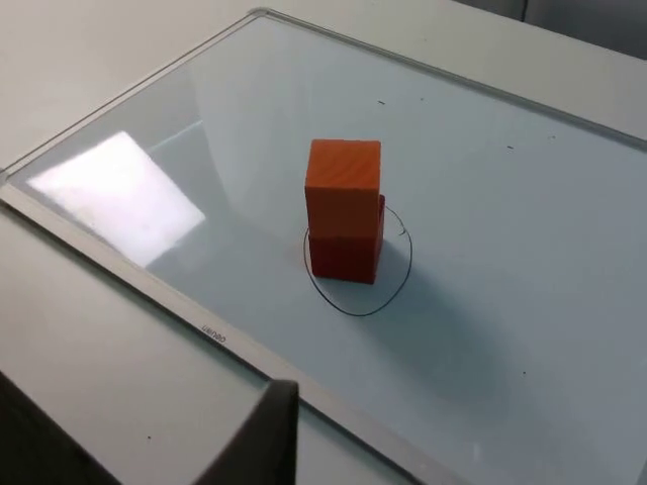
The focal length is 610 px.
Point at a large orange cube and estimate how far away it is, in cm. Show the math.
Position in the image: (342, 177)
Edge pixels: (341, 236), (343, 140)
Size in the image = √((343 − 341)² + (236 − 140)²) = 96 px
Actual size ≈ 6.8 cm
Depth = focal length × actual size / size in the image = 610 × 6.8 / 96 = 43.2 cm
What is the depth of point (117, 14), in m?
0.79
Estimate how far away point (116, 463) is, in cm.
40.1
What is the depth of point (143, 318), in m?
0.47
